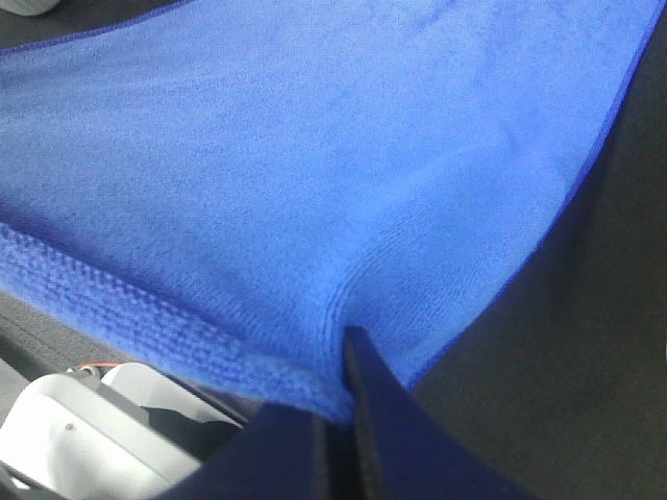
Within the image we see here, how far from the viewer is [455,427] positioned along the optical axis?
1.309 ft

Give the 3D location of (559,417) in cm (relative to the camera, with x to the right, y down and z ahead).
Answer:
(16.6, 13.6, 38.7)

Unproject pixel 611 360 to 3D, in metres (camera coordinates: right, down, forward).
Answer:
(0.204, 0.095, 0.387)

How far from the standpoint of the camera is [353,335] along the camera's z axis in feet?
0.37

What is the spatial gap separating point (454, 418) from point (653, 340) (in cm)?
15.5

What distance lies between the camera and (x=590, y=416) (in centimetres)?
38.4

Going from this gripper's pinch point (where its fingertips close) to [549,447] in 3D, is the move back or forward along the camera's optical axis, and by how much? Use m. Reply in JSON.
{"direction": "forward", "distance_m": 0.265}

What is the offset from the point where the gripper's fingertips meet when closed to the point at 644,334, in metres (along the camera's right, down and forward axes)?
(0.227, 0.044, 0.265)

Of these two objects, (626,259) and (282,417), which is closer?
(282,417)

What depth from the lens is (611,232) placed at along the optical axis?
401mm

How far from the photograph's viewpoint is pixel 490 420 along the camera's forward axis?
39.6 cm

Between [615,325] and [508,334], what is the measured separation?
76 mm

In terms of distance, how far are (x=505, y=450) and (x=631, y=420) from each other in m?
0.09

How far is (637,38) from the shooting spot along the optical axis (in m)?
0.42

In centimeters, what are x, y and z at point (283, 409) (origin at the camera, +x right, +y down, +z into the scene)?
(-0.8, 2.8, 8.3)

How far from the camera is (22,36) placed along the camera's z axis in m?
0.54

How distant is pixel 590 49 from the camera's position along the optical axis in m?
0.42

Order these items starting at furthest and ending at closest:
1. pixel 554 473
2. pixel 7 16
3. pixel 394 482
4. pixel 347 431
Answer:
1. pixel 7 16
2. pixel 554 473
3. pixel 347 431
4. pixel 394 482

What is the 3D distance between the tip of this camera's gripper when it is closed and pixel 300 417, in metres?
0.04

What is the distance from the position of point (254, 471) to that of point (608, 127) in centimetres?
42.7

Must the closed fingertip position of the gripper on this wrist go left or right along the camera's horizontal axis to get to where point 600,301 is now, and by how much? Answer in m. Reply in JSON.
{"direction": "right", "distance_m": 0.200}

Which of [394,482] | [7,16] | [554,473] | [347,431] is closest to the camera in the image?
[394,482]

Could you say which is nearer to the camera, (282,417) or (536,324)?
(282,417)

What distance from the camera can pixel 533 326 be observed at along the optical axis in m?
0.40

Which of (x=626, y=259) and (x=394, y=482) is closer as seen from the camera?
(x=394, y=482)

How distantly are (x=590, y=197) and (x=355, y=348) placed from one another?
14.32 inches

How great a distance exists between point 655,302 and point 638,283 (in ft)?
0.06
